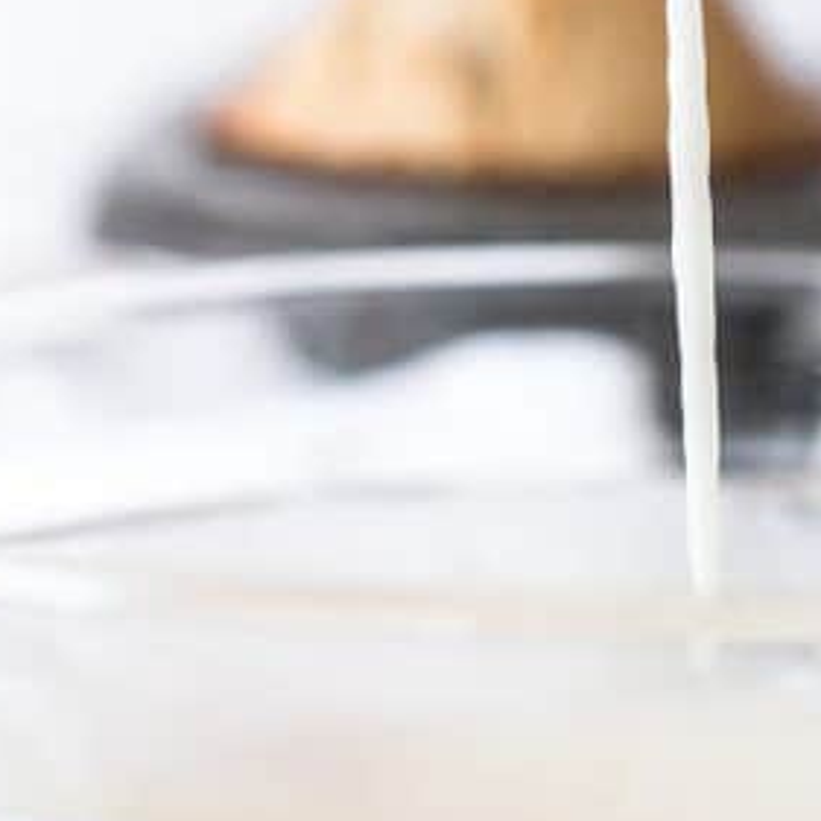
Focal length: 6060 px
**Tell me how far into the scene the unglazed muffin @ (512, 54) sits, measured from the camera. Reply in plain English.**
Roughly 70.4 cm from the viewpoint.

